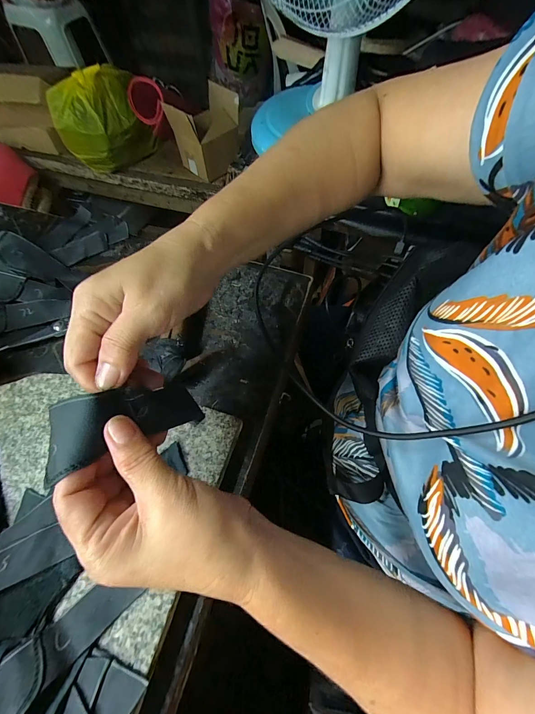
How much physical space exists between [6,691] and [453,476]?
32.3 centimetres

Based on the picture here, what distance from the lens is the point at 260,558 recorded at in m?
0.16

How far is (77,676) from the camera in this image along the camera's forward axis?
208 millimetres

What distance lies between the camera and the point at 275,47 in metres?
0.70

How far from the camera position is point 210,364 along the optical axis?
0.33m

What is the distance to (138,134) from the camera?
876 millimetres

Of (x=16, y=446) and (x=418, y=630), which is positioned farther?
(x=16, y=446)

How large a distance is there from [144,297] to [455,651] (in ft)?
1.00

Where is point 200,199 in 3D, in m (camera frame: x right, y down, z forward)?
(-0.204, -0.481, 0.923)

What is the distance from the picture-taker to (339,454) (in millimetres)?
379

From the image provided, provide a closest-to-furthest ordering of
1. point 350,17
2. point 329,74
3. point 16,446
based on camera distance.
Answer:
point 16,446 < point 350,17 < point 329,74

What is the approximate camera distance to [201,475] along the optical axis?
265 millimetres

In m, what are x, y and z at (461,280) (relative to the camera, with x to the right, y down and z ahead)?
(0.136, -0.054, 0.212)

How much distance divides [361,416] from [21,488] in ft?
1.13

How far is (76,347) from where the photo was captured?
17.0 centimetres

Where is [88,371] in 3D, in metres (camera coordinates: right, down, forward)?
(-0.105, 0.009, 0.176)

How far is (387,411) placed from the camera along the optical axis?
286 mm

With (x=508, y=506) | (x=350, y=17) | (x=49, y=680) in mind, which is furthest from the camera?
(x=350, y=17)

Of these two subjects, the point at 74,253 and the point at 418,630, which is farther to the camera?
the point at 74,253

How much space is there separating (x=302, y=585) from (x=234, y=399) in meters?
0.17

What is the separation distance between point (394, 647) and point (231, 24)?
7.433 ft

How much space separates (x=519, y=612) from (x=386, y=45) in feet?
3.85
